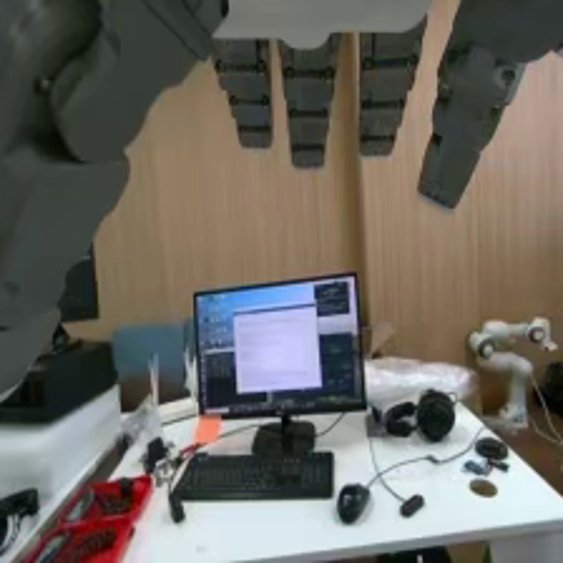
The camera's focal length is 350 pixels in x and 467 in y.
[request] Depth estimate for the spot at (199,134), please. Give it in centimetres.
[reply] 258 centimetres.
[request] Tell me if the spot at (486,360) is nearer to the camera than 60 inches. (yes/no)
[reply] No.
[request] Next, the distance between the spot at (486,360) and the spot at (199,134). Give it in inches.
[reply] 95 inches.
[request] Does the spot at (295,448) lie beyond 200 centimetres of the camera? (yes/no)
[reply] No.
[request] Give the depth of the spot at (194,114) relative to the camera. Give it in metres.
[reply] 2.57 metres.
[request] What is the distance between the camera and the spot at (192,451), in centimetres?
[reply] 112 centimetres.
